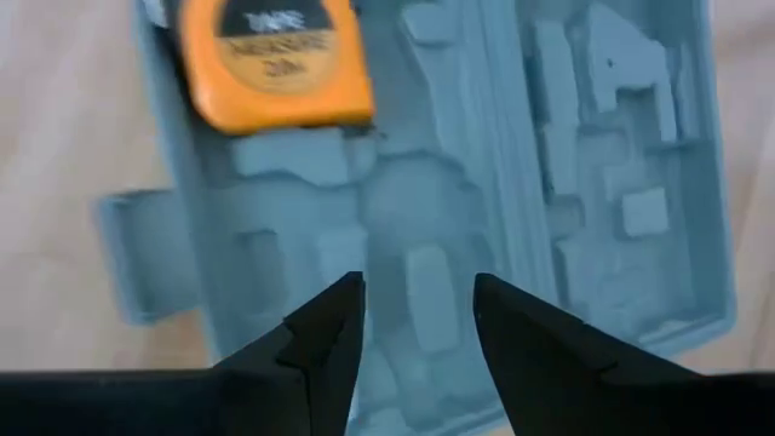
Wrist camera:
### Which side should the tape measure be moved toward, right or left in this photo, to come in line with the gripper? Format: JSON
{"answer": "right"}

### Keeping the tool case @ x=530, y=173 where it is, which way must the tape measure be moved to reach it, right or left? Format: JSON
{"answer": "right"}

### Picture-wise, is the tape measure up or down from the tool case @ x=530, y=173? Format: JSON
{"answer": "up"}

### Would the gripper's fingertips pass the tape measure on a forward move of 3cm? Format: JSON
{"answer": false}

